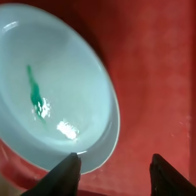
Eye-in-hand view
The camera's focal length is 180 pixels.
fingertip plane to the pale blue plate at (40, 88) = 11.1 cm
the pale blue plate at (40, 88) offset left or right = Left: 8.3 cm
